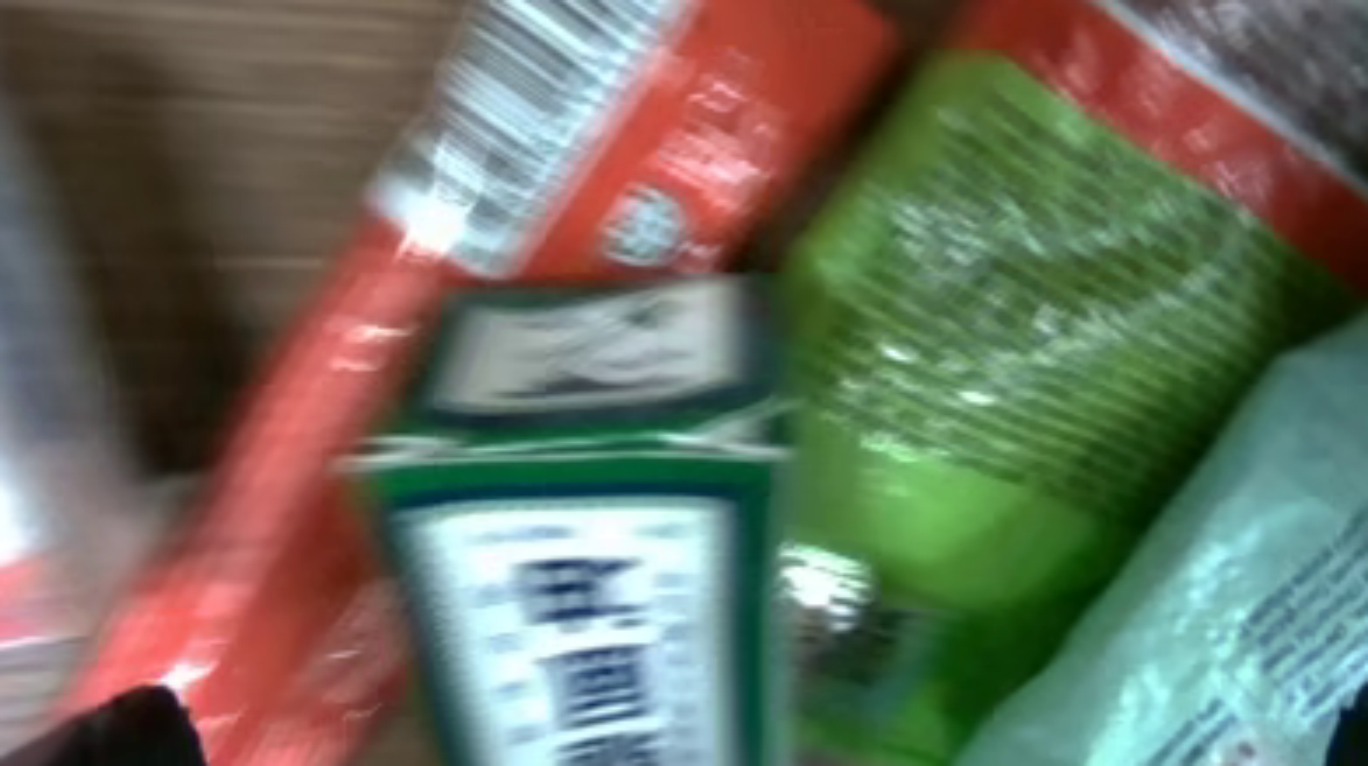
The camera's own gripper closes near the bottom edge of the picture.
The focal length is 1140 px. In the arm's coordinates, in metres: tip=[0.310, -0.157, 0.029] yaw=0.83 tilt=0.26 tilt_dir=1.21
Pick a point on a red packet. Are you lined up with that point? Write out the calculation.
Red packet: pixel (666, 64)
Where the gripper would land: (747, 712)
Error right in the image ≈ -0.001 m
Error up in the image ≈ 0.052 m
Image right, in the arm's axes = (cos(yaw), sin(yaw)) = (cos(0.83), sin(0.83)) = (0.675, 0.738)
Image up, in the arm's axes = (-sin(yaw), cos(yaw)) = (-0.738, 0.675)
Move = error right · image right + error up · image up = -0.001 · (0.675, 0.738) + 0.052 · (-0.738, 0.675) = (-0.039, 0.034) m
Target = tip + move = (0.310, -0.157) + (-0.039, 0.034) = (0.271, -0.123) m
Distance to move = √((-0.039)² + 0.034²) = 0.052 m
Lined up (within 0.02 m)? 0.052 ≥ 0.02, so no
